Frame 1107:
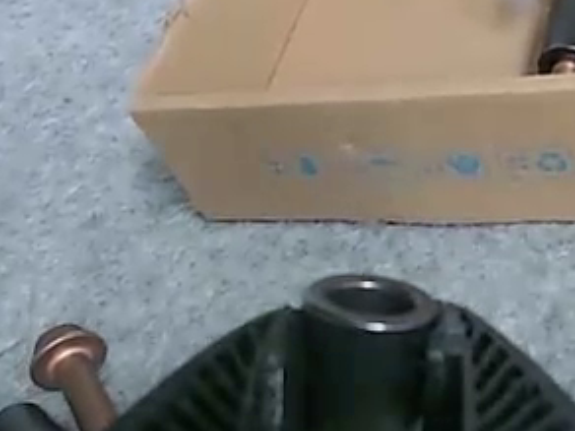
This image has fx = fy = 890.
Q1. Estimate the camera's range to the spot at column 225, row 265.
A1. 0.272 m

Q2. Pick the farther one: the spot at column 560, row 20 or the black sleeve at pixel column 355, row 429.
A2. The spot at column 560, row 20

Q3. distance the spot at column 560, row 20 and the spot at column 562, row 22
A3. 0.001 m

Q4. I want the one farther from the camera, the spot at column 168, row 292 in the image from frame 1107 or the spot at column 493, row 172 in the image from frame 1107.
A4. The spot at column 168, row 292 in the image from frame 1107

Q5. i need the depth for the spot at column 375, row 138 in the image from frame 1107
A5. 0.229 m

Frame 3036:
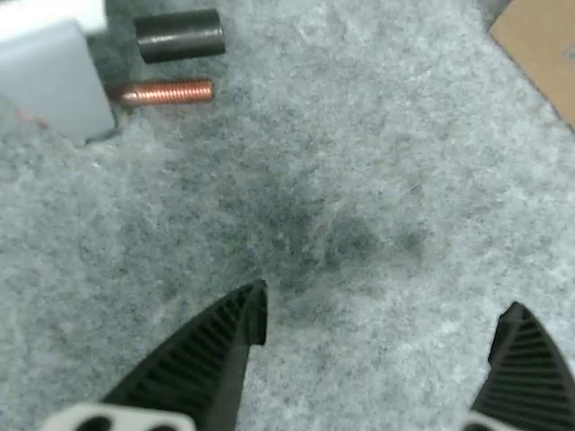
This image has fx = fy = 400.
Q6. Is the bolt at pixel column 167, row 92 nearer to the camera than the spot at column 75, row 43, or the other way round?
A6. The spot at column 75, row 43

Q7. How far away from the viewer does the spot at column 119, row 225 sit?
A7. 0.154 m

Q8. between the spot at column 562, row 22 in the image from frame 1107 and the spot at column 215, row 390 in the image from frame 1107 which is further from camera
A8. The spot at column 562, row 22 in the image from frame 1107

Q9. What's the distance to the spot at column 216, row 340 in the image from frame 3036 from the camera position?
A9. 0.098 m

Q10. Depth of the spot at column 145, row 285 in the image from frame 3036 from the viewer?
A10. 0.150 m

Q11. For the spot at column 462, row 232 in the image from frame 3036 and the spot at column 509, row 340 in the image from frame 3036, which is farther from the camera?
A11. The spot at column 462, row 232 in the image from frame 3036

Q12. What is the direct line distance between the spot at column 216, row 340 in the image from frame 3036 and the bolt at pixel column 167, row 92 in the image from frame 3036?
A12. 0.108 m

